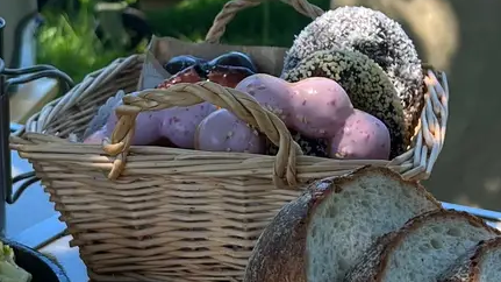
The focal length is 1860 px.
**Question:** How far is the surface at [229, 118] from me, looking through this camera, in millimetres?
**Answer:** 856 millimetres.

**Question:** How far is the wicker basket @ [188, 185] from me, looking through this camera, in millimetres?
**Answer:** 848 millimetres.

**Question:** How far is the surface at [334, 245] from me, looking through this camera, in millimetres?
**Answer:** 762 millimetres.

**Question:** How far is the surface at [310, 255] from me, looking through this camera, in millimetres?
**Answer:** 746 millimetres.

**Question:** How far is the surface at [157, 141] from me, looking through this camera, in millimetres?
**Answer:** 869 millimetres.

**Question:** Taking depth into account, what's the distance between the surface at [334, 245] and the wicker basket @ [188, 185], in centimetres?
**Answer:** 10.7 centimetres.

